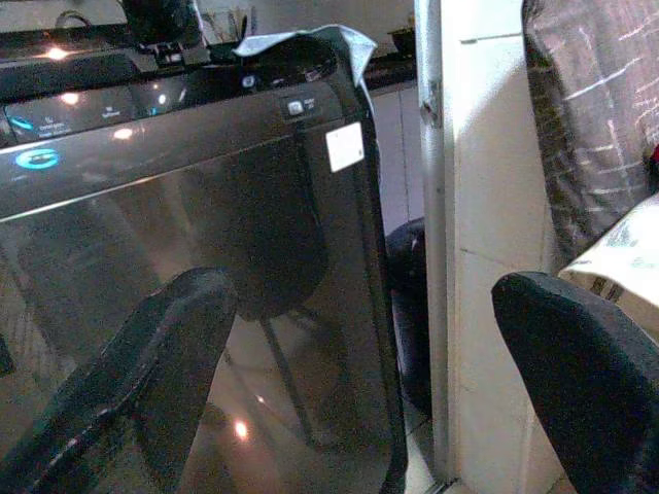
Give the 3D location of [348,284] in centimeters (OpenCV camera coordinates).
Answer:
(1.9, 4.8, 55.6)

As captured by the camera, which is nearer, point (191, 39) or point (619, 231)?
point (619, 231)

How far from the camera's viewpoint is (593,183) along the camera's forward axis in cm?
29.2

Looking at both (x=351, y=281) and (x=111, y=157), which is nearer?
(x=111, y=157)

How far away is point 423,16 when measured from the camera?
0.469 m

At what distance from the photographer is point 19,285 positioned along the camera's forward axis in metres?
0.314

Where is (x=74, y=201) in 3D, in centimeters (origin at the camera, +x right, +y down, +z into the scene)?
(-19.8, -3.6, 31.9)

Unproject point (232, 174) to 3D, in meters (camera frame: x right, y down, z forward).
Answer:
(-0.097, -0.070, 0.398)

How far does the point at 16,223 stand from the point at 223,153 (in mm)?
169

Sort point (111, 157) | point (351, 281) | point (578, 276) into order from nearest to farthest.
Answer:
point (578, 276) → point (111, 157) → point (351, 281)

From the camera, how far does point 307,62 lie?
0.505 m

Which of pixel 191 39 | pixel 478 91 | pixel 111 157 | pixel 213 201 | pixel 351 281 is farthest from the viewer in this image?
pixel 191 39

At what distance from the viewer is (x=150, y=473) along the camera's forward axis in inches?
2.57

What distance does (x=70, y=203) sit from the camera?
318 mm

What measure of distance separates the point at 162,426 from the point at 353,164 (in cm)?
46.0

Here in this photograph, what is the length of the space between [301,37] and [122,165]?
305 mm

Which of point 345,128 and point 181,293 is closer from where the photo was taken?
point 181,293

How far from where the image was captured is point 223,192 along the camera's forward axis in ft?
1.302

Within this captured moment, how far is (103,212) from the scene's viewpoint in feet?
1.094

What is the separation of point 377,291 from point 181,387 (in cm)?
53.6

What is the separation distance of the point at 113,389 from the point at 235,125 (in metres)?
0.364

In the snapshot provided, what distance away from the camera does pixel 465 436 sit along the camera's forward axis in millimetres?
701
